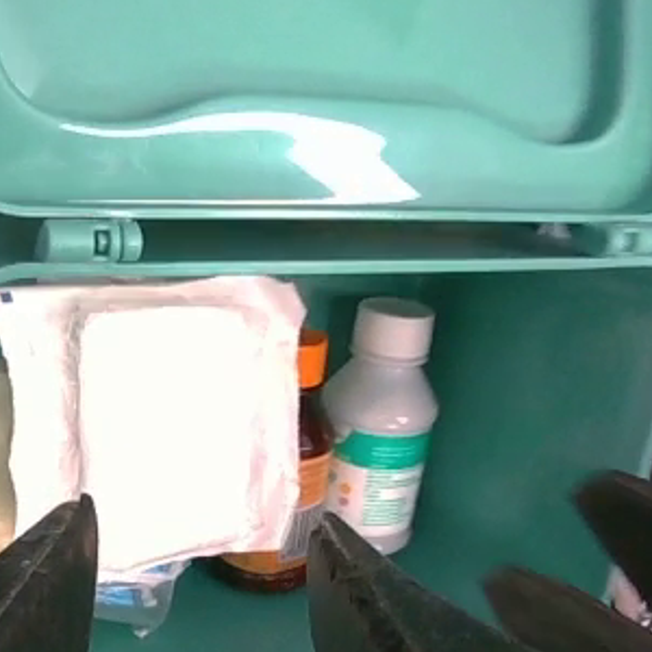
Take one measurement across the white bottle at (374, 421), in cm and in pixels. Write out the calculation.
Actual size ≈ 4.0 cm
Endpoints: (327, 411), (429, 434)
Size in pixels = √((429 − 327)² + (434 − 411)²) = 105 px
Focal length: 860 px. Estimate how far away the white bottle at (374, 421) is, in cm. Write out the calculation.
Depth = focal length × actual size / size in pixels = 860 × 4.0 / 105 = 32.8 cm
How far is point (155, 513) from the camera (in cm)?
27.3
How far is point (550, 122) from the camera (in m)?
0.240
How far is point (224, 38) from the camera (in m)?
0.198
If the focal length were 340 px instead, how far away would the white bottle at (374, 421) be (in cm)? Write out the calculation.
Depth = focal length × actual size / size in pixels = 340 × 4.0 / 105 = 13.0 cm
